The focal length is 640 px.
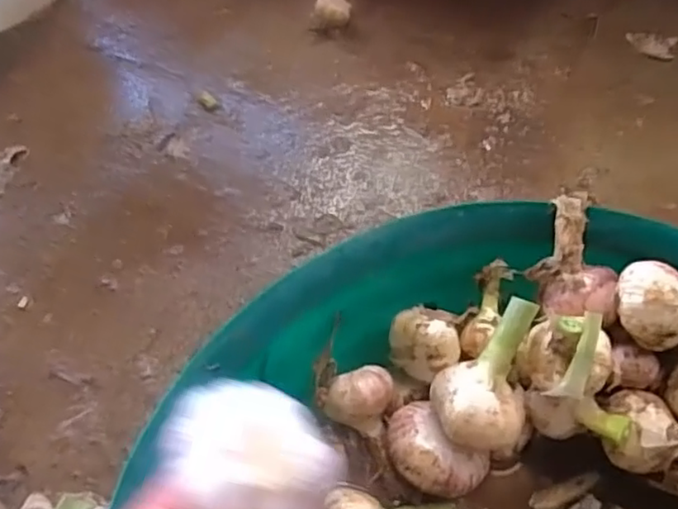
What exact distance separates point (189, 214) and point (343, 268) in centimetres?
27.4

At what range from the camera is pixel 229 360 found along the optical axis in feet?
1.369

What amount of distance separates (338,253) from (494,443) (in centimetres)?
16.1

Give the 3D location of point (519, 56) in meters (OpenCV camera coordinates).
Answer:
(0.230, -0.252, 0.827)

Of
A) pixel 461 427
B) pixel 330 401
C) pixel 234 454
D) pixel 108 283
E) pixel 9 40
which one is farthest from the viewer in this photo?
pixel 9 40

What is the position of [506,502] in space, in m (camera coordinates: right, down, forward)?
(0.120, 0.178, 0.466)

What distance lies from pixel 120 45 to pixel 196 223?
30.4 centimetres

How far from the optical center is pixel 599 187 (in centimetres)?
70.9

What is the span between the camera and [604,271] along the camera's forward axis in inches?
17.98

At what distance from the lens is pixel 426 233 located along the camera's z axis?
470mm

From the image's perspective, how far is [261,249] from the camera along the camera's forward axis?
65.3 centimetres

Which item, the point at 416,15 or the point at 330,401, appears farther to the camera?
the point at 416,15

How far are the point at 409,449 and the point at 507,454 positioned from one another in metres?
0.081

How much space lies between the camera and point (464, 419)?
0.414 m

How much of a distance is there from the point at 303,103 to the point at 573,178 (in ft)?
1.050

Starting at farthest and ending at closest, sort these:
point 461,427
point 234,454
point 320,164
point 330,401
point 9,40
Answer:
point 9,40
point 320,164
point 330,401
point 461,427
point 234,454

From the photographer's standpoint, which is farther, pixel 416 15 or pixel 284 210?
pixel 416 15

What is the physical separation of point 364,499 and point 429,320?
0.433ft

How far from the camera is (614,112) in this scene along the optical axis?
0.763 m

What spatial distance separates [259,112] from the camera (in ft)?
2.485

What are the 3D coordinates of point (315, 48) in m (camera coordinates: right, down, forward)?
(-0.031, -0.265, 0.826)

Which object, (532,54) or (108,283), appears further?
(532,54)

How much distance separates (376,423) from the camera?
0.473 metres
